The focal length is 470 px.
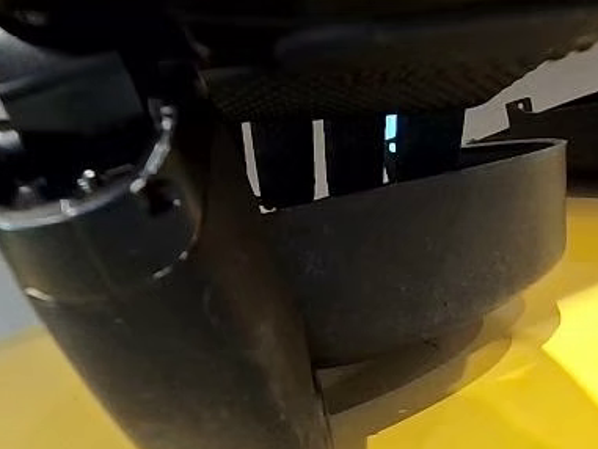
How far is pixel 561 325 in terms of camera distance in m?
0.129

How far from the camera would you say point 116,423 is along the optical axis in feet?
0.224

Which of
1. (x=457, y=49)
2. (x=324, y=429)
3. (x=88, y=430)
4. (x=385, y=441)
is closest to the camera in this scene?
(x=457, y=49)

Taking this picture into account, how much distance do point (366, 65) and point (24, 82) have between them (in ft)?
0.126

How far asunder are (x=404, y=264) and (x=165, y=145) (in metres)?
0.046

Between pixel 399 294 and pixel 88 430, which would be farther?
pixel 88 430

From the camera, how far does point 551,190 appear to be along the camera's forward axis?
0.317 feet

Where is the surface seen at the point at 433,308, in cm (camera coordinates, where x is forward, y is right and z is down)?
(8.5, 2.5, 1.5)

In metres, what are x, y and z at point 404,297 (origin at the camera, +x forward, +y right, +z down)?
(0.083, 0.019, 0.013)

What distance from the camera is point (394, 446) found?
0.339ft

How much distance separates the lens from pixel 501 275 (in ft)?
0.294

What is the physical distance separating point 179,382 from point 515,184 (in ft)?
0.225

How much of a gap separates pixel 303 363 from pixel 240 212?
2.7cm

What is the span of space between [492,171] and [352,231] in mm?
28

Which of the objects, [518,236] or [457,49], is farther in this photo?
[518,236]

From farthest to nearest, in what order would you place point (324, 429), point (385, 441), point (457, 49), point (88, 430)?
1. point (88, 430)
2. point (385, 441)
3. point (324, 429)
4. point (457, 49)

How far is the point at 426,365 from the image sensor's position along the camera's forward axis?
0.421 feet

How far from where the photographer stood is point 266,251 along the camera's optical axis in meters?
0.069

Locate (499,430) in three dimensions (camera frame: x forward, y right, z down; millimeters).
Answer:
(100, 45, 46)

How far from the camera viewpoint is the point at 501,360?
0.122 meters

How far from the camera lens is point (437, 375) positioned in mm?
123

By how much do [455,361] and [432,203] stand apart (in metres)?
0.063
